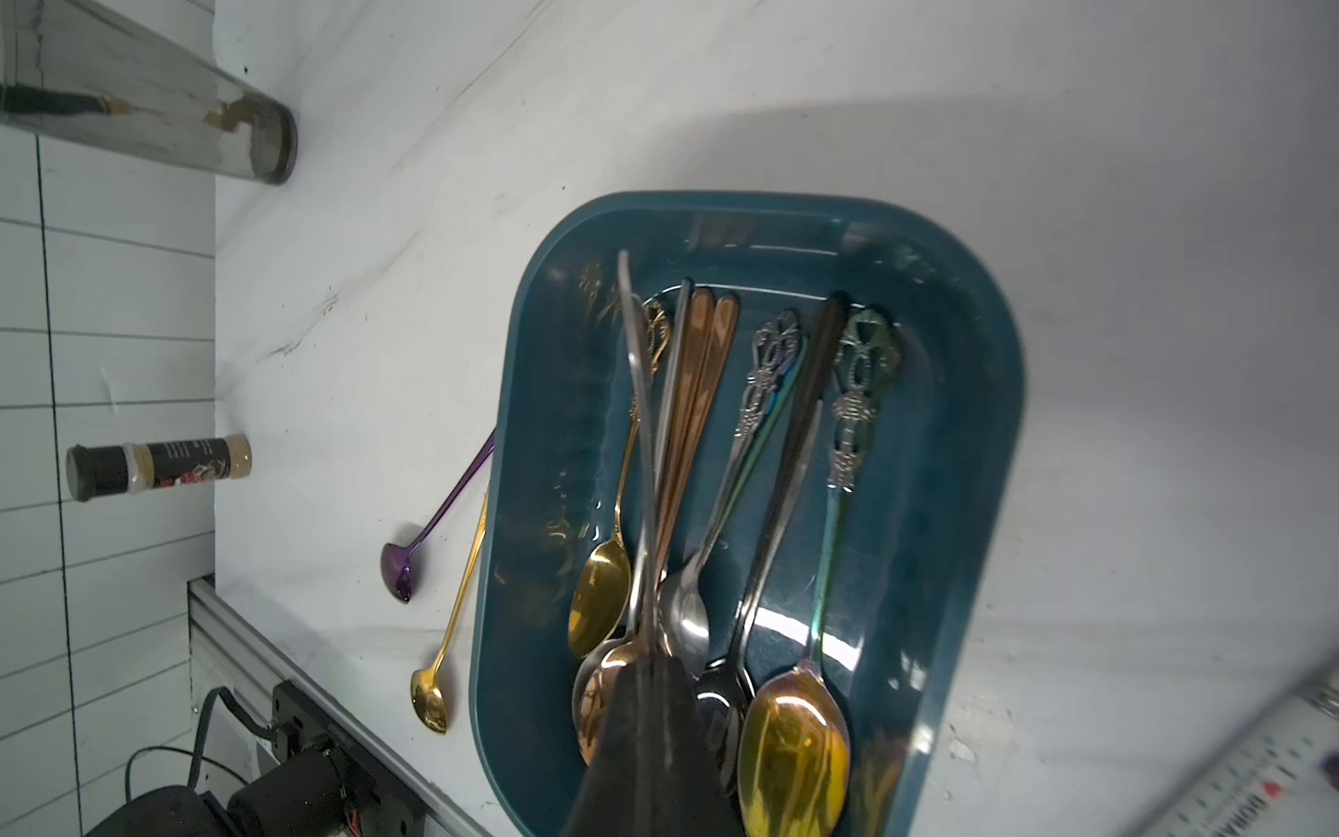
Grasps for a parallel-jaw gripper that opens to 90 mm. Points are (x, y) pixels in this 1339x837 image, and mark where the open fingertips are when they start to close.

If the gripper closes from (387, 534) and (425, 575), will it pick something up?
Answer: Yes

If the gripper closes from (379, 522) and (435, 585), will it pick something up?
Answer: Yes

